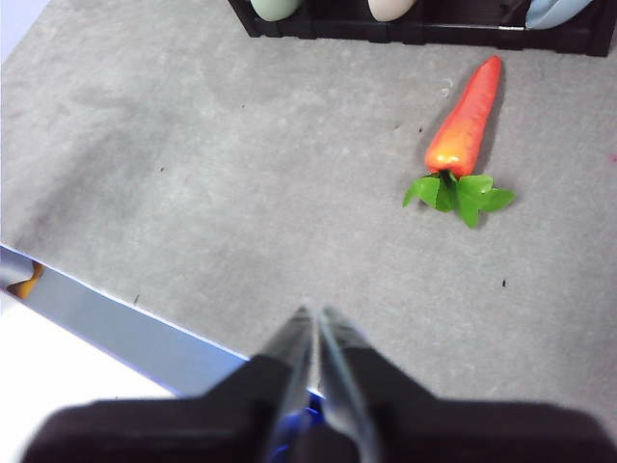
I'm aiming for the carrot @ (448, 188): left or right from here? Return JSON.

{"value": "right"}

What's the forward offset of the carrot @ (448, 188) from the fingertips along the tool axis in millimeters? Return JSON.

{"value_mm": 230}

